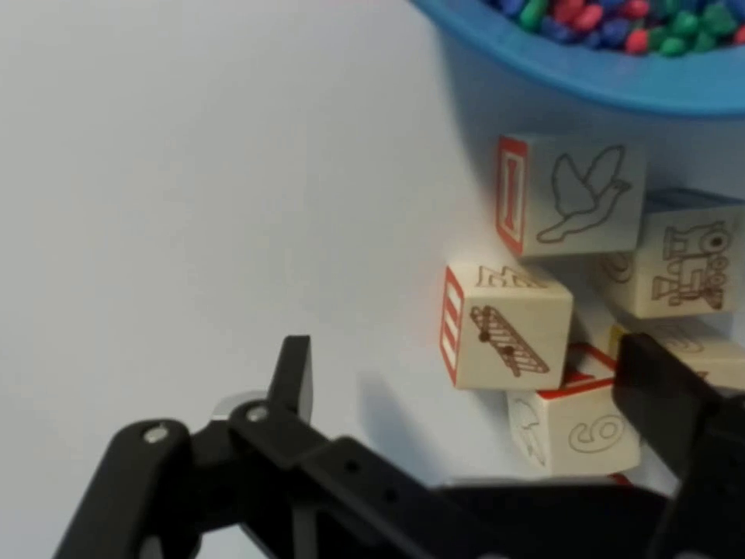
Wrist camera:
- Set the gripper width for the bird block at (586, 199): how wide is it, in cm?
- 3.8 centimetres
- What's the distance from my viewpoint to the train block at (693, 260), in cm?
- 15.1 centimetres
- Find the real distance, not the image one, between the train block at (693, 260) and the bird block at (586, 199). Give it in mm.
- 35 millimetres
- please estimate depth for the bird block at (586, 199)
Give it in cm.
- 14.4 centimetres
